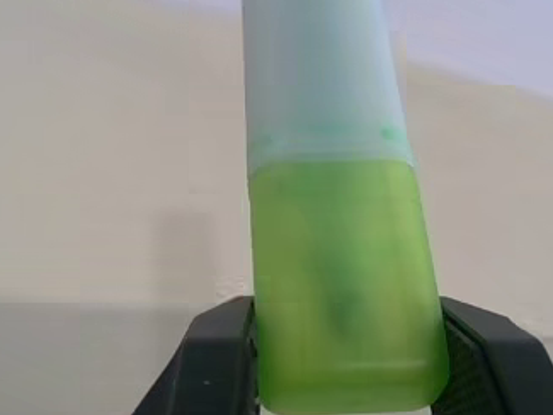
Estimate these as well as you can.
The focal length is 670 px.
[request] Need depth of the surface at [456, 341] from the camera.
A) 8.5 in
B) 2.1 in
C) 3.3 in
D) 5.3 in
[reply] C)
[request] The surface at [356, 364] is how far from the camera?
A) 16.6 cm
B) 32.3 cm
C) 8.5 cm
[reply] C)
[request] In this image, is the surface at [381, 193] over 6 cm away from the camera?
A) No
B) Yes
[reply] B)
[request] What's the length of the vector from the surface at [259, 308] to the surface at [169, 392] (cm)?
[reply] 2.6 cm
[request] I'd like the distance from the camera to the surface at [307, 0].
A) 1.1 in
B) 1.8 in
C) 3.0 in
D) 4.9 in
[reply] D)
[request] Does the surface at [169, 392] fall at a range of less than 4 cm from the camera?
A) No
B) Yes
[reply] A)
